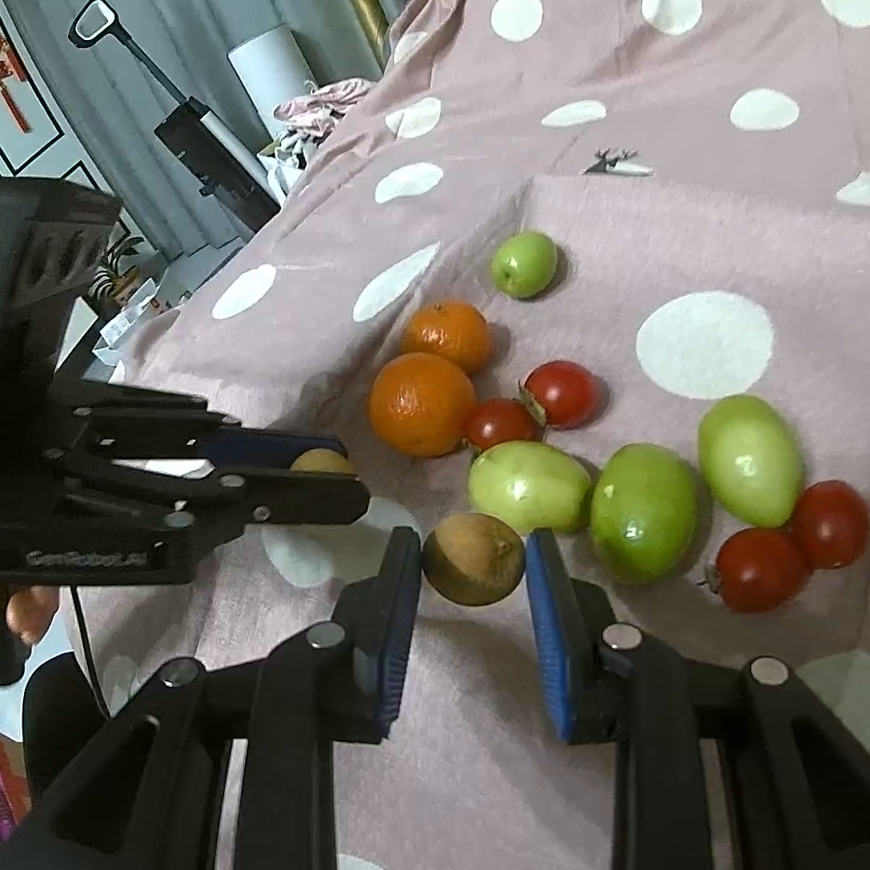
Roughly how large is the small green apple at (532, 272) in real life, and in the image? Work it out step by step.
True size ≈ 3.6 cm
Endpoints: (503, 243), (549, 289)
Size in pixels = √((549 - 503)² + (289 - 243)²) = 65 px
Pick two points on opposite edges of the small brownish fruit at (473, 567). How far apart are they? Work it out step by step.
True size ≈ 2.4 cm
Endpoints: (473, 513), (473, 607)
Size in pixels = 607 - 513 = 94 px
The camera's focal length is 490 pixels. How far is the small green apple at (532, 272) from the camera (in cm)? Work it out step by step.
Distance from the camera = focal length × true size / size in pixels = 490 × 3.6 / 65 = 27.1 cm
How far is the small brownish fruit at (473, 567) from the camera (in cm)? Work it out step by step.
Distance from the camera = focal length × true size / size in pixels = 490 × 2.4 / 94 = 12.5 cm
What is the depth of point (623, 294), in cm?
25.3
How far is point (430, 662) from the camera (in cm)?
13.3
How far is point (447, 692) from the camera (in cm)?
12.6
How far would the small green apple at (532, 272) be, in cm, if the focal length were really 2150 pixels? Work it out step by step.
Distance from the camera = focal length × true size / size in pixels = 2150 × 3.6 / 65 = 119.1 cm
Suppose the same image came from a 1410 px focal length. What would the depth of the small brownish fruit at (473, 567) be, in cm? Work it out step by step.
Distance from the camera = focal length × true size / size in pixels = 1410 × 2.4 / 94 = 36.0 cm
